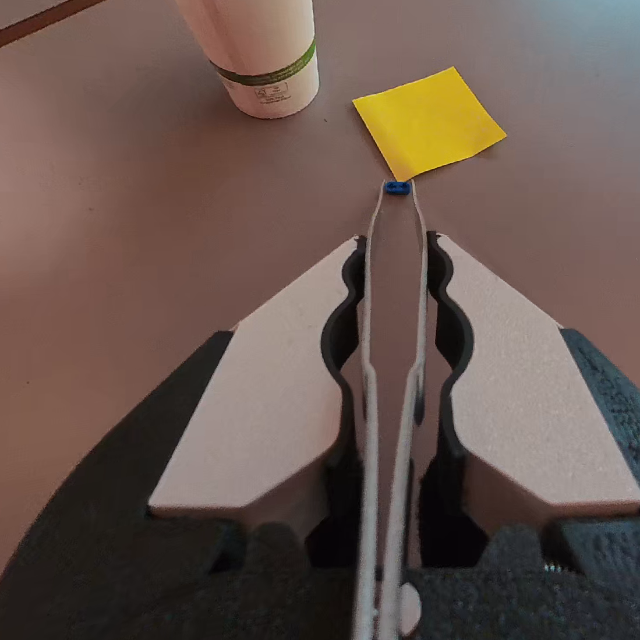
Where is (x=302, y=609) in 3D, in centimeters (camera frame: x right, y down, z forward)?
(-0.1, 3.0, 5.3)

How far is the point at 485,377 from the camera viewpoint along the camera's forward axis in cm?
8.1

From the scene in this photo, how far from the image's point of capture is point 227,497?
0.229 feet

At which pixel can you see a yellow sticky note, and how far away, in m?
(428,123), 0.297 m

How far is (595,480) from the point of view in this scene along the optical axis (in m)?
0.062

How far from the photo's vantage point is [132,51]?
36.9 centimetres

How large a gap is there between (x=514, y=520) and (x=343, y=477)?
0.085 ft

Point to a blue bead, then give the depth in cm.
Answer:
(397, 188), 27.8 cm

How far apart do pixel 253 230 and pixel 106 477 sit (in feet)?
0.752

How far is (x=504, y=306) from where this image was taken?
3.79 inches

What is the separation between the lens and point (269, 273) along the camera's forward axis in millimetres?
278

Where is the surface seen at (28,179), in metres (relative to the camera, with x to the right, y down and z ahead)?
(-0.181, -0.094, 0.337)

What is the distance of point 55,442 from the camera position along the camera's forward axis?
26.5cm

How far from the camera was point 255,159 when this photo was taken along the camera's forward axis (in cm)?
31.1
